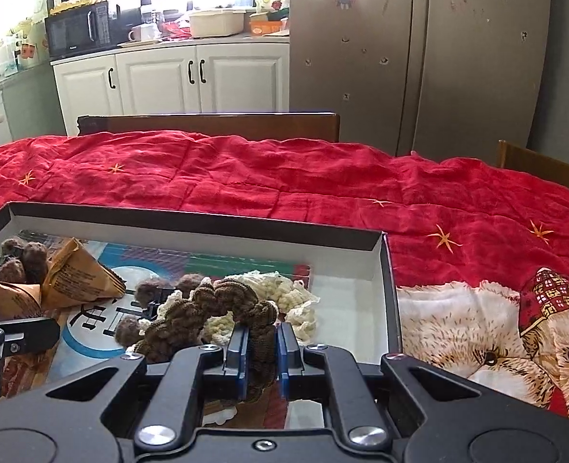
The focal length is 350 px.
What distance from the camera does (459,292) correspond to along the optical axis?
0.736ft

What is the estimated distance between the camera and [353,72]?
1.10m

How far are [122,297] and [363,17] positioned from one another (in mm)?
1116

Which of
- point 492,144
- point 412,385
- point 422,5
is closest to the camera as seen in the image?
point 412,385

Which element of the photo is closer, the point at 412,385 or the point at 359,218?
the point at 412,385

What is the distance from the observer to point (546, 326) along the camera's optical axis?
0.651 feet

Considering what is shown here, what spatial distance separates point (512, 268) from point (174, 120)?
20.67 inches

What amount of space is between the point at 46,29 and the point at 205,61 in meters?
1.02

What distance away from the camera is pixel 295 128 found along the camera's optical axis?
501mm

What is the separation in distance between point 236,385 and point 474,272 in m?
0.22

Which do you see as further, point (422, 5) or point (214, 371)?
point (422, 5)

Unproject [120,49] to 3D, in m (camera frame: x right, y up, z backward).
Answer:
(-0.791, 0.905, -1.473)

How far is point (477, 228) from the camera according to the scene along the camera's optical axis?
0.29m

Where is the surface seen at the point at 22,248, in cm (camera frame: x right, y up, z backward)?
(-18.8, -1.1, -20.9)

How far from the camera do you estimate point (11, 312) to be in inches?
6.19

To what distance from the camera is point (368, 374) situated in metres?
0.08

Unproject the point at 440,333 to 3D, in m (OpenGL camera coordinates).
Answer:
(0.097, -0.062, -0.201)

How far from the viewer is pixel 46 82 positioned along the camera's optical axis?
1.67 m

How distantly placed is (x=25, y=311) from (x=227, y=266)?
0.14 meters

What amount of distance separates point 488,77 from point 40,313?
1319 mm

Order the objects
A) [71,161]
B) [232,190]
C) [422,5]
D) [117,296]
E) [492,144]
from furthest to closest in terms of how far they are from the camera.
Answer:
1. [492,144]
2. [422,5]
3. [71,161]
4. [232,190]
5. [117,296]

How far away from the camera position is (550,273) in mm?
240

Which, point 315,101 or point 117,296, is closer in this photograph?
point 117,296
